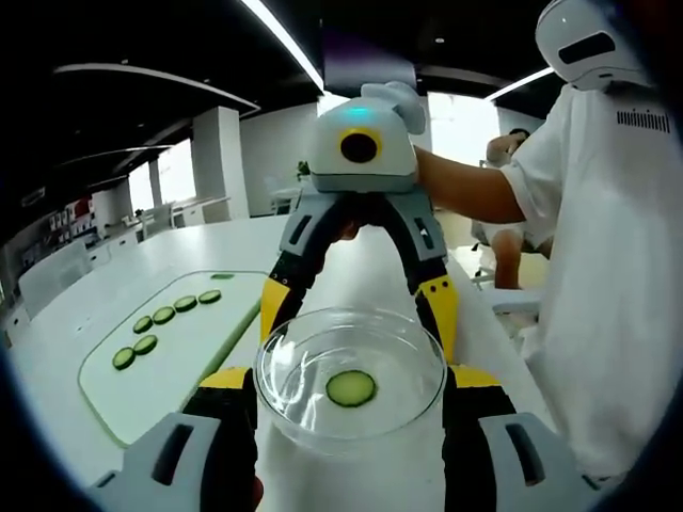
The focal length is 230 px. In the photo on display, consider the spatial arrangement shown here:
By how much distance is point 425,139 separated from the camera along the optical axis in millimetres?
4038

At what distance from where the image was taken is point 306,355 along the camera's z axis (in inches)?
5.31

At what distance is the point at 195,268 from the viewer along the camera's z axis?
361 millimetres

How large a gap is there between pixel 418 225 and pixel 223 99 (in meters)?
4.71

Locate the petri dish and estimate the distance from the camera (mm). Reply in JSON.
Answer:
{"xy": [353, 379], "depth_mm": 132}

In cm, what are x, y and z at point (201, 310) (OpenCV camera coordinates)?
(-17.4, 6.0, 22.0)

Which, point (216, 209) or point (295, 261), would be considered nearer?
point (295, 261)

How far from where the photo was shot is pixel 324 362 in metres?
0.14

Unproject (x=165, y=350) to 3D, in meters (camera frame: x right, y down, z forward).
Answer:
(-0.178, 0.088, 0.152)

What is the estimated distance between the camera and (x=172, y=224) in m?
2.06

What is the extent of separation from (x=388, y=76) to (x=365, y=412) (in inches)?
44.29

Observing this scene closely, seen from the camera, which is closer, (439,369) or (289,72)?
(439,369)

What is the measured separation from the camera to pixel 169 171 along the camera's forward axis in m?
3.82

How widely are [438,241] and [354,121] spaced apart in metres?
0.10

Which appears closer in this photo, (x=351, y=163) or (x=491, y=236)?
(x=351, y=163)

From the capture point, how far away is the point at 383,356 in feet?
0.45

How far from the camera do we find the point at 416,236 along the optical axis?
15.1 cm

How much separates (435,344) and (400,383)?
33mm
